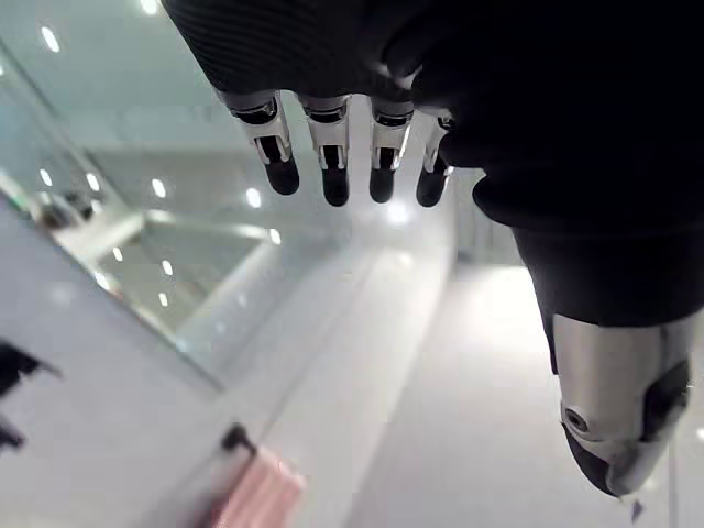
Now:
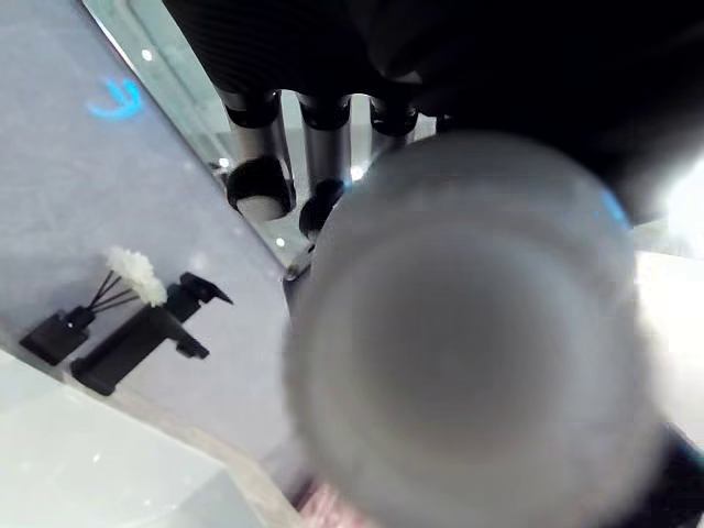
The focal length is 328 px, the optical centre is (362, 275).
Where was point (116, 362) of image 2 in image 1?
out of view
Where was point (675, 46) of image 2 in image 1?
on the gripper
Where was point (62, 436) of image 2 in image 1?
out of view
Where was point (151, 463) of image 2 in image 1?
out of view
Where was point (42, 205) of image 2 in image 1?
out of view
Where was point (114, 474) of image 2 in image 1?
out of view
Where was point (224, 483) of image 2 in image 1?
out of view
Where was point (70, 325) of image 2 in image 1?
out of view
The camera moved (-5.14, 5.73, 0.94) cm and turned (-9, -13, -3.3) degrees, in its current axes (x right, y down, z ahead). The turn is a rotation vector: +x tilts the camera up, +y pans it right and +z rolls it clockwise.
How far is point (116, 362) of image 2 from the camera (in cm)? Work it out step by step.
In image 1: out of view, so can't triangulate
Depth ~ 37.2 cm
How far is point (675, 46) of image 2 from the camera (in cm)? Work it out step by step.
In image 1: it moves with the camera, so can't triangulate
Depth ~ 4.0 cm
